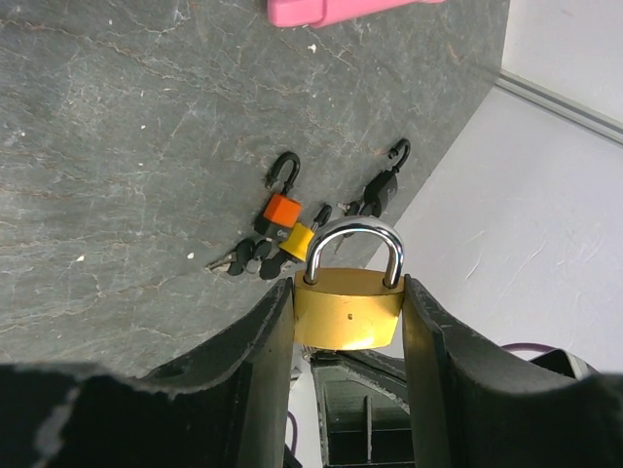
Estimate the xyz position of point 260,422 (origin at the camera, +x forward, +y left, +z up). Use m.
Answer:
(0.080, 0.009, -0.035)

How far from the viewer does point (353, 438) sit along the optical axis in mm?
211

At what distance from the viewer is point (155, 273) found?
355 mm

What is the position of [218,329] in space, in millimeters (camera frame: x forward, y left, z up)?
(492, 104, -108)

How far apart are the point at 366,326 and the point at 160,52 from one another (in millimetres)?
204

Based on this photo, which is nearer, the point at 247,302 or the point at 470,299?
the point at 247,302

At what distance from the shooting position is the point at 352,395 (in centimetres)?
19.0

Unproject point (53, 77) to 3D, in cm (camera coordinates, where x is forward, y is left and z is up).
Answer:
(21.9, 12.5, 7.6)

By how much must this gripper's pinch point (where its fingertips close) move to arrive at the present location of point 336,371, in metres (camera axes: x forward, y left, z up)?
(0.030, 0.003, -0.040)

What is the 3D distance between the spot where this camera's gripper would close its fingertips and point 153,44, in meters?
0.189

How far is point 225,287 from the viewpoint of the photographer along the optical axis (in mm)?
450

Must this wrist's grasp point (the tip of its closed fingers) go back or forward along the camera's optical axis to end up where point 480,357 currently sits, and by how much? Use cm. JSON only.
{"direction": "back", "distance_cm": 7.2}

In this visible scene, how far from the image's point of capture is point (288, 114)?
371mm

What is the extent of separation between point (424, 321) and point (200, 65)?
0.240m

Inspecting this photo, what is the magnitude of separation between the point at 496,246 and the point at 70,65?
2.417 ft

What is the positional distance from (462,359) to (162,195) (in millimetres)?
279

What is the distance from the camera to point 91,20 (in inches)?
8.55

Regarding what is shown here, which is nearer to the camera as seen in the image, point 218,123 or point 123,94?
point 123,94

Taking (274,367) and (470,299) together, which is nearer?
(274,367)

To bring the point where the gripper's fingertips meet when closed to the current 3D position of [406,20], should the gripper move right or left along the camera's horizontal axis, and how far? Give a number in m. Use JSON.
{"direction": "right", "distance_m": 0.085}

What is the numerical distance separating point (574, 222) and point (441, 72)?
0.405 m

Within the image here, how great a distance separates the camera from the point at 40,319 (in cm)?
29.6

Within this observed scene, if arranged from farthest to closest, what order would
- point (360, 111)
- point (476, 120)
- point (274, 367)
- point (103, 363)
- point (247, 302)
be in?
point (476, 120)
point (247, 302)
point (360, 111)
point (103, 363)
point (274, 367)

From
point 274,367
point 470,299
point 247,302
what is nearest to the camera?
point 274,367

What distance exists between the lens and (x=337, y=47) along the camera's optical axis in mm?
369

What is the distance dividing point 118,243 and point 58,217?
50 millimetres

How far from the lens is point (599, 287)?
700mm
